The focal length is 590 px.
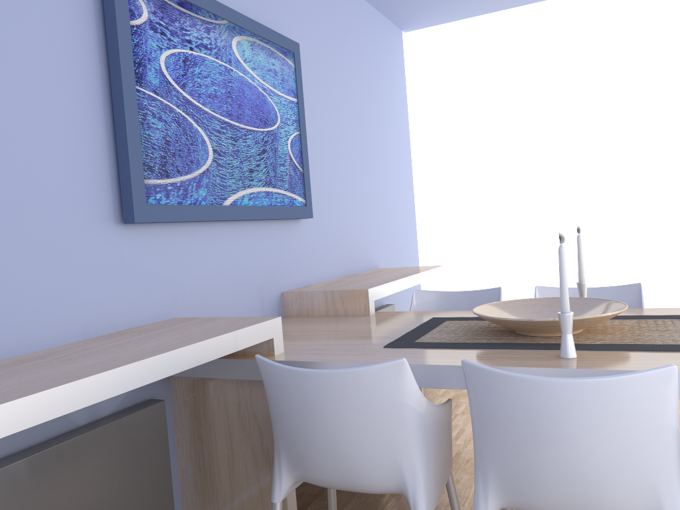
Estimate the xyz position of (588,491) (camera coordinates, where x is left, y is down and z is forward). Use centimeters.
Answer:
(-53, 51, 127)

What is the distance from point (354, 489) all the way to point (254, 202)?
1.40m

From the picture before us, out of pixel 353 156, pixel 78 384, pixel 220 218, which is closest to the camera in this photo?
pixel 78 384

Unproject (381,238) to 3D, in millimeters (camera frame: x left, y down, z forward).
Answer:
(-290, -114, 4121)

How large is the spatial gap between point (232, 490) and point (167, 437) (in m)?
0.30

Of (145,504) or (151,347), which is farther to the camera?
(145,504)

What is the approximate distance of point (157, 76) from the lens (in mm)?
2078

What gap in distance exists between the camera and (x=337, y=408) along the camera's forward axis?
4.84ft

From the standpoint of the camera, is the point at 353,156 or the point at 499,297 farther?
the point at 353,156

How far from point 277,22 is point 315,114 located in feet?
1.75

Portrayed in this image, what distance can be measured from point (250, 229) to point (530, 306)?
1252mm

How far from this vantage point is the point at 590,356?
5.28 ft

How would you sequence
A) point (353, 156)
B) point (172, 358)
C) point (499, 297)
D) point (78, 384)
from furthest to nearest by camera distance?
point (353, 156) > point (499, 297) > point (172, 358) > point (78, 384)

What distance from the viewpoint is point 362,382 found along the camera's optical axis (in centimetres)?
144

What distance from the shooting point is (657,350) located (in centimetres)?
161

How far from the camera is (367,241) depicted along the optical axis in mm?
3891

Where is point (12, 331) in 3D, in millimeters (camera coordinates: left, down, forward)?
(897, 210, 1611)

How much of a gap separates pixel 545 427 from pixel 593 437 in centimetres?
9

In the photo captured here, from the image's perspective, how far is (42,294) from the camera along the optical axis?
1700 millimetres

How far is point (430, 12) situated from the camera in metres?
4.41

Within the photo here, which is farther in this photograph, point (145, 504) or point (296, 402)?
point (145, 504)

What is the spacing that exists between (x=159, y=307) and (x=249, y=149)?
0.83 meters

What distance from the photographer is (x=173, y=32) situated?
2.17 metres
